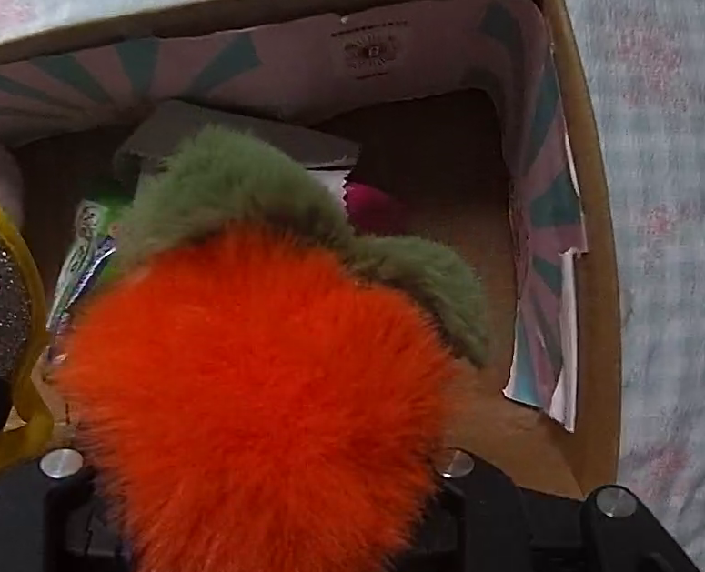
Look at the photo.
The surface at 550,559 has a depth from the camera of eight centimetres.
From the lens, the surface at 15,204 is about twenty-two centimetres away.
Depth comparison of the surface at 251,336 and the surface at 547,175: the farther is the surface at 547,175.
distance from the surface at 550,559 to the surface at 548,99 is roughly fourteen centimetres
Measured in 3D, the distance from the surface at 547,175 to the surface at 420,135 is eight centimetres.
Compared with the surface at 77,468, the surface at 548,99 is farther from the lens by nine centimetres.
